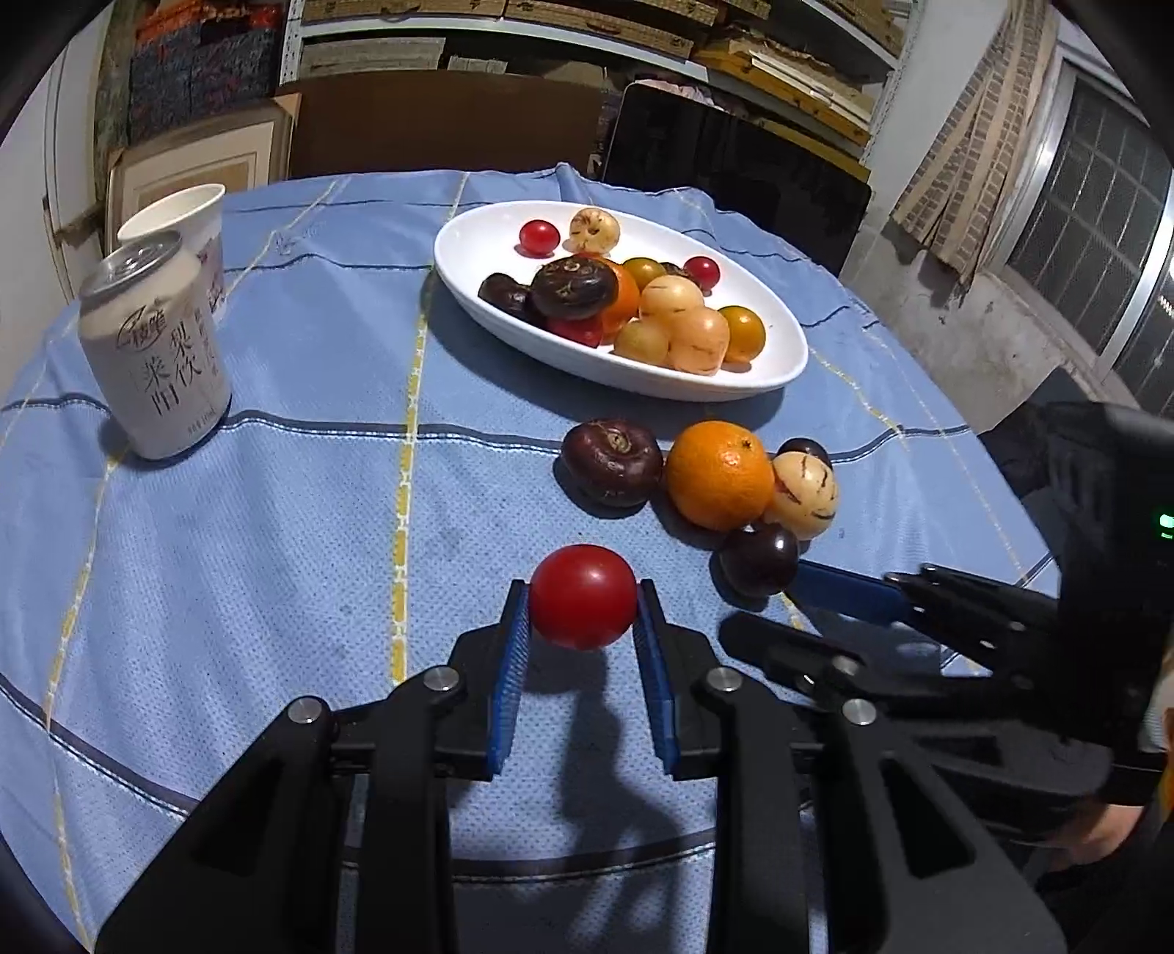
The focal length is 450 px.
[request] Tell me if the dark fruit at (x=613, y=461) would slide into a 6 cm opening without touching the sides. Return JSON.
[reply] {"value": true}
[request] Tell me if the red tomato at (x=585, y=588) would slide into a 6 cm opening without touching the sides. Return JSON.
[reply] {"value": true}
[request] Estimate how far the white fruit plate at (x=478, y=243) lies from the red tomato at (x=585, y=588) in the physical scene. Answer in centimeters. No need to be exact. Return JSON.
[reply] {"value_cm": 27}
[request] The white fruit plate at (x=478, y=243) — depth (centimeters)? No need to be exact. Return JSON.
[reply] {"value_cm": 28}
